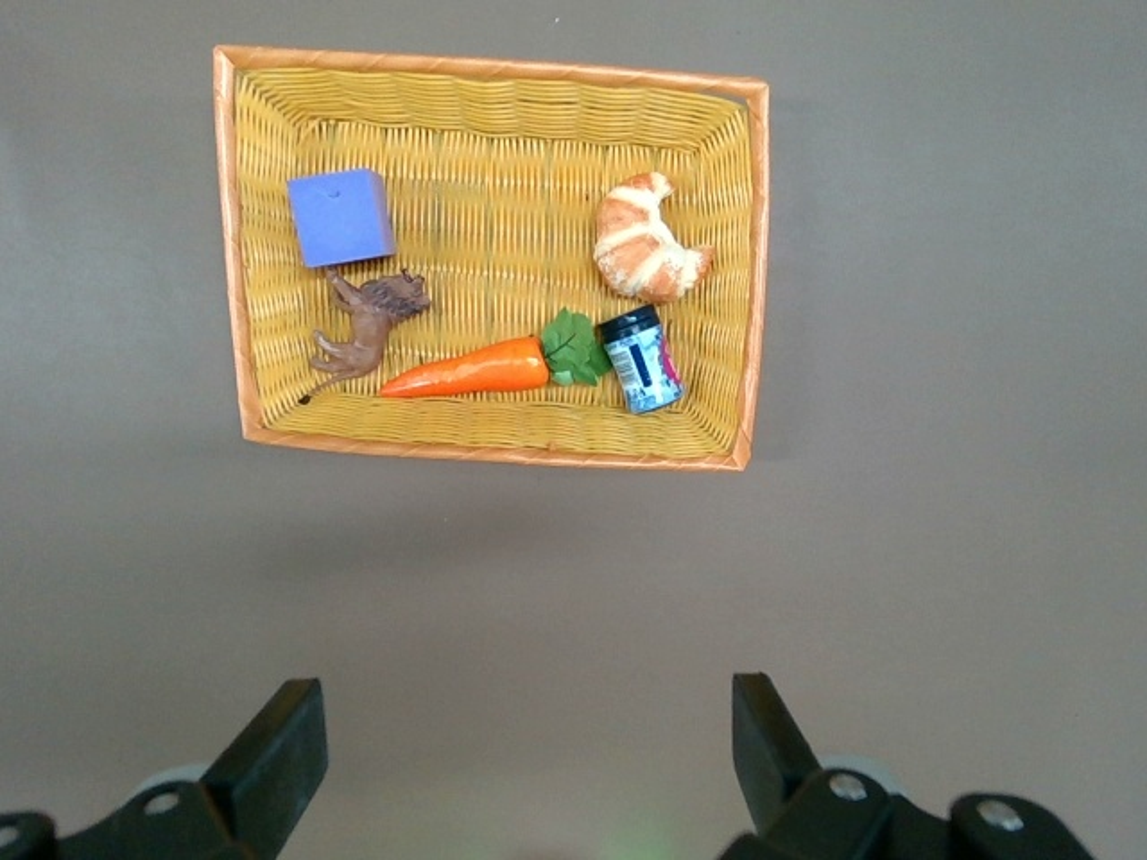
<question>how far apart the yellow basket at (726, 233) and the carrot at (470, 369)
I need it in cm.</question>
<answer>As the crow flies, the yellow basket at (726, 233) to the carrot at (470, 369) is 22.8 cm.</answer>
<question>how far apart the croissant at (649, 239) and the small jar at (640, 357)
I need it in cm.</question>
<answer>As the crow flies, the croissant at (649, 239) to the small jar at (640, 357) is 9.0 cm.</answer>
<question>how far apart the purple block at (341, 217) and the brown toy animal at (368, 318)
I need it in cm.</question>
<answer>As the crow flies, the purple block at (341, 217) to the brown toy animal at (368, 318) is 8.1 cm.</answer>
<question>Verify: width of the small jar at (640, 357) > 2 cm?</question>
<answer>Yep.</answer>
